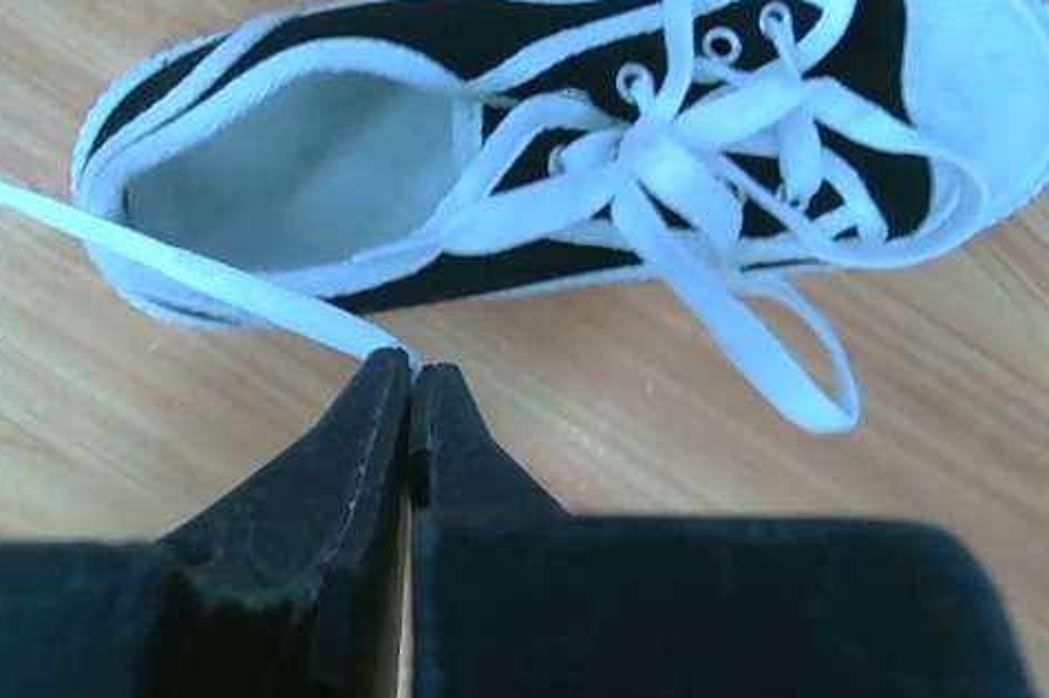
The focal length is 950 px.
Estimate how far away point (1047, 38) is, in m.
0.23
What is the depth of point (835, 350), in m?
0.26
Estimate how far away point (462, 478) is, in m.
0.09
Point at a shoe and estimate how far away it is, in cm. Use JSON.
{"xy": [718, 100], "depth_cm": 19.4}
